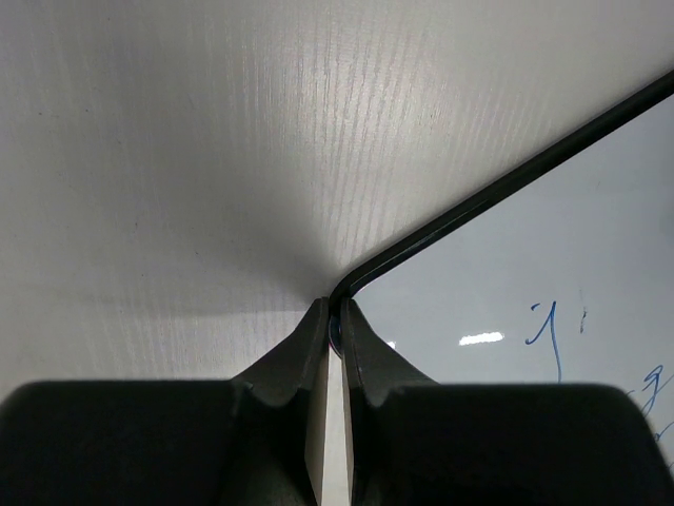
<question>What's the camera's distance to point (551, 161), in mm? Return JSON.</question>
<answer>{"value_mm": 144}</answer>
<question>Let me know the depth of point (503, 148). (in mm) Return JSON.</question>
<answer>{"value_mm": 138}</answer>
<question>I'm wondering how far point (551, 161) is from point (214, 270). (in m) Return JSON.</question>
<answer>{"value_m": 0.122}</answer>
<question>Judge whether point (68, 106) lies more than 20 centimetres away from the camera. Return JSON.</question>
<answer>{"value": false}</answer>
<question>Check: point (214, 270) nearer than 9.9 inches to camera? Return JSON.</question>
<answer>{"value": true}</answer>
